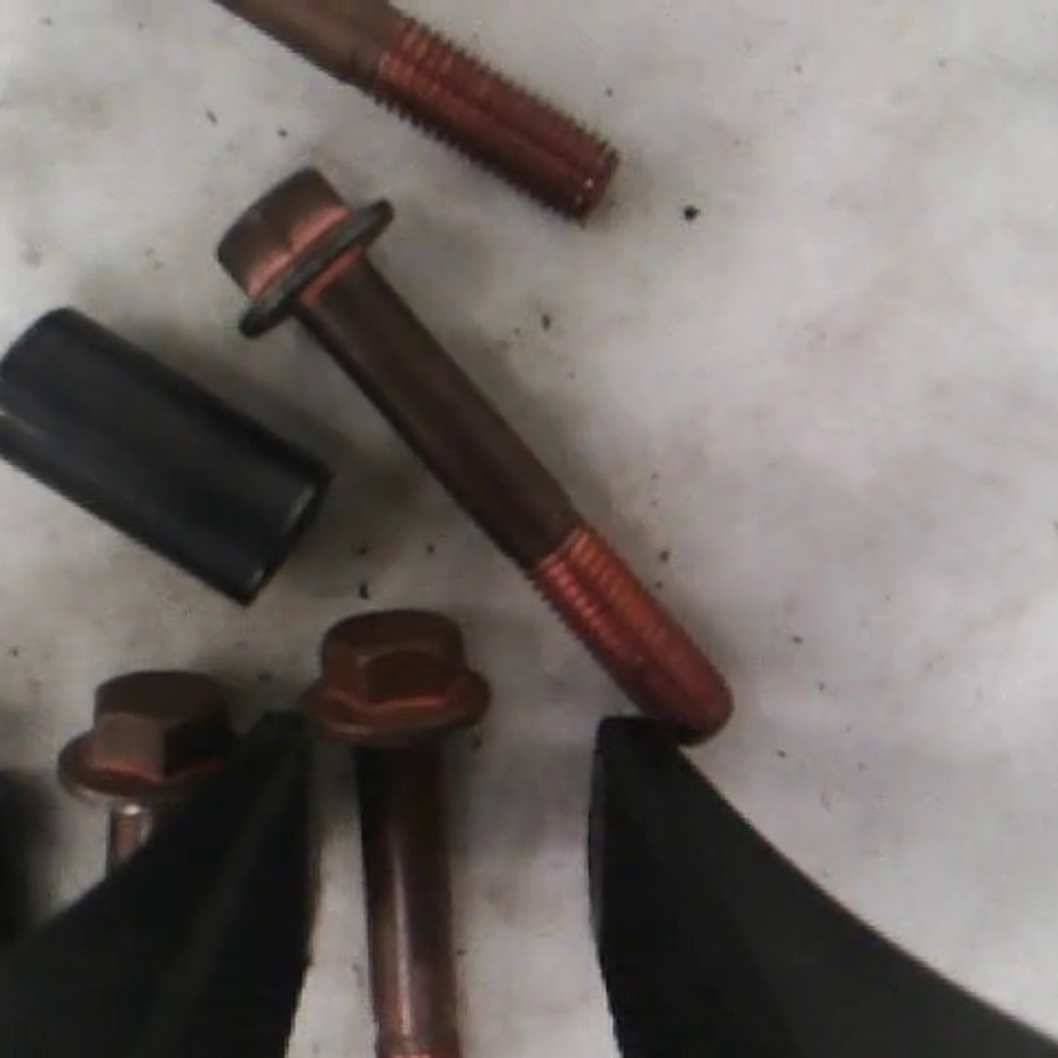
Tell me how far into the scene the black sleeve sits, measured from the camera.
About 0.11 metres
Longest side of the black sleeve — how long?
About 0.04 metres
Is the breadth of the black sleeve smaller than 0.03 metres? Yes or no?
Yes
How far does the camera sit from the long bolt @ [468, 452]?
About 0.12 metres
